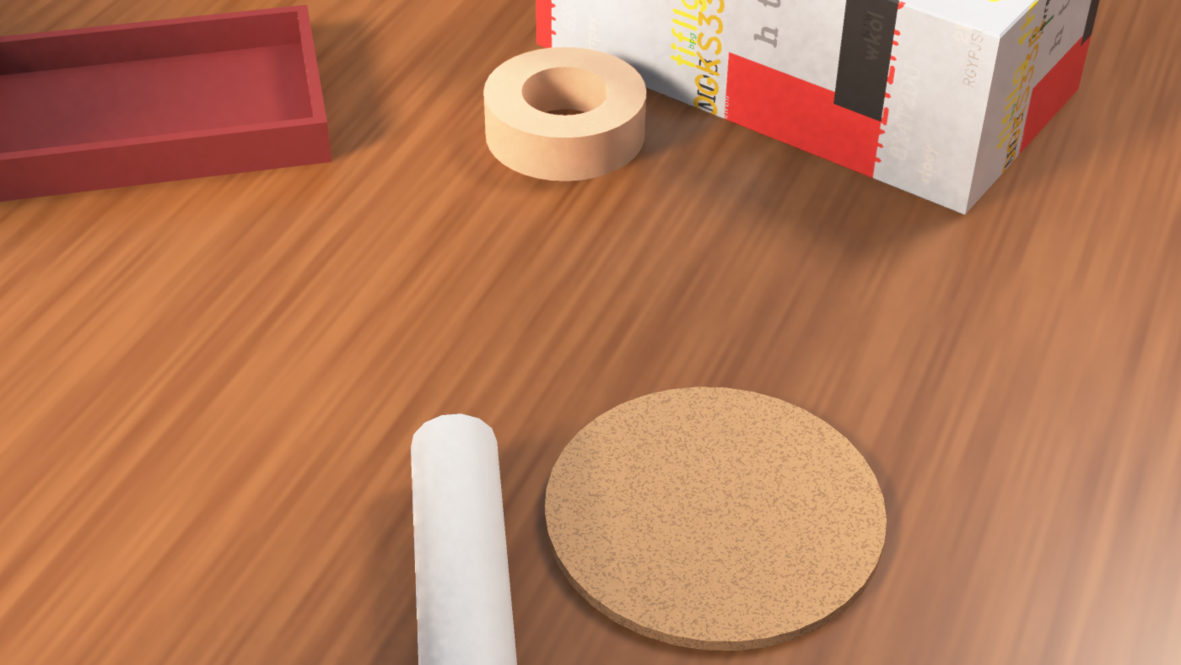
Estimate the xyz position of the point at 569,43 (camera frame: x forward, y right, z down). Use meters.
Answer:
(0.654, -0.008, -0.114)

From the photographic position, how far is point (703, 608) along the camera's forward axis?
44.8 centimetres

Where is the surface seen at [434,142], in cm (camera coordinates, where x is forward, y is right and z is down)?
(61.6, -5.8, -7.1)

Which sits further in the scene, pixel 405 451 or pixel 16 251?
pixel 16 251

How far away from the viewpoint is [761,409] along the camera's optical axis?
505 mm

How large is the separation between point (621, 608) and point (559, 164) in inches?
7.85

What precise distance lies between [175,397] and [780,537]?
19.2 centimetres

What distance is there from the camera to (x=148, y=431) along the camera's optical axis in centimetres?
50.2

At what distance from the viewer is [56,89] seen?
63.5 centimetres

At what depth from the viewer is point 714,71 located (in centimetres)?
61.7

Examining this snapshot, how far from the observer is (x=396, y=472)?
19.30 inches

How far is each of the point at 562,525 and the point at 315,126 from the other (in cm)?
20.1

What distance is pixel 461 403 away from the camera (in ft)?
1.680

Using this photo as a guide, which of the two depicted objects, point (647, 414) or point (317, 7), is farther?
point (317, 7)

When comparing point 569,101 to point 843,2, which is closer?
point 843,2

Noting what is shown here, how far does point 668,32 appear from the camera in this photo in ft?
2.033

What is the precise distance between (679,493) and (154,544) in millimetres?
150
